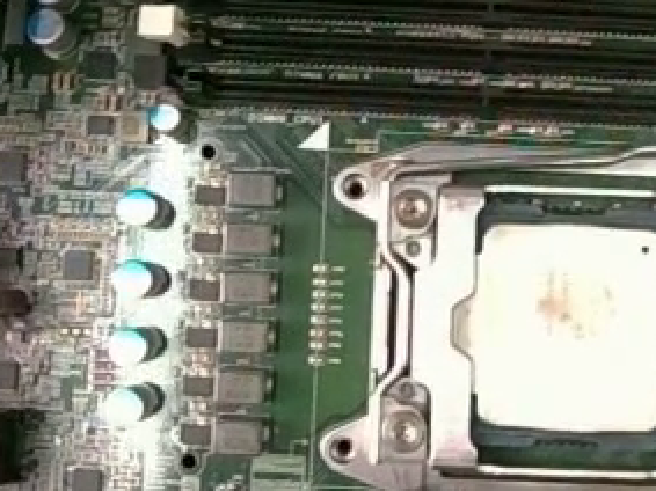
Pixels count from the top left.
Q1. How far would I have to move to get from the point at (413, 290) to the cpu cover near (429, 341) in a straight line? I need it in cm.
A1. Around 1.1 cm

Q2. How far would I have to move to get from the point at (237, 341) to the point at (557, 135) in a straight line? I need it in cm.
A2. Around 8.1 cm

Q3. How far would I have to move to get from the point at (8, 214) to the point at (652, 26) in a straight line? I need it in cm.
A3. Around 14.6 cm

